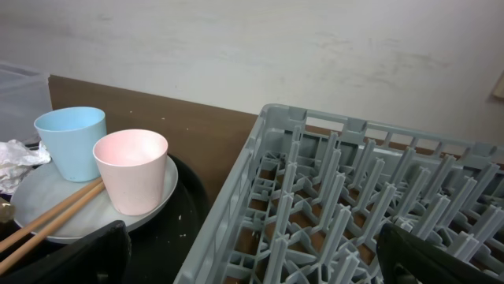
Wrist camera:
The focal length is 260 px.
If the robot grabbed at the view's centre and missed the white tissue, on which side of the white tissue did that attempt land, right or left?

Right.

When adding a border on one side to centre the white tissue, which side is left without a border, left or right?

Right.

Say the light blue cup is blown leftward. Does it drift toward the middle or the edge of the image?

The edge.

